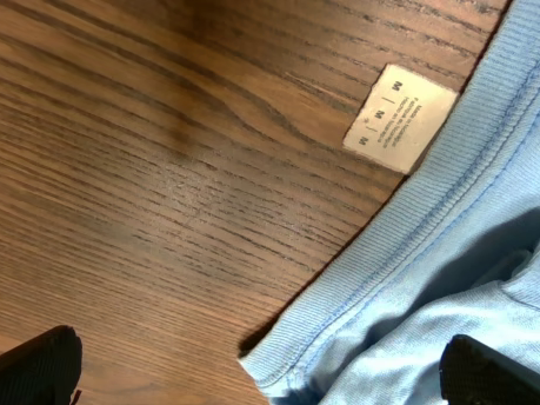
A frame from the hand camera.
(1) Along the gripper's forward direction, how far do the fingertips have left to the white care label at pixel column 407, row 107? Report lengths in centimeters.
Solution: 3.9cm
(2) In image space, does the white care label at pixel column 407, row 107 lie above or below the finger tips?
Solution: Above
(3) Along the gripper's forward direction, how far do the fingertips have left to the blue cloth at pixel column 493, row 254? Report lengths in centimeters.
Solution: 4.2cm
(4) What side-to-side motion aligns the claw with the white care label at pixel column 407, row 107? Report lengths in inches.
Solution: Right: 1.6in
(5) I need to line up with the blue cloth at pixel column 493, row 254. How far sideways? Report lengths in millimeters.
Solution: Right: 81mm
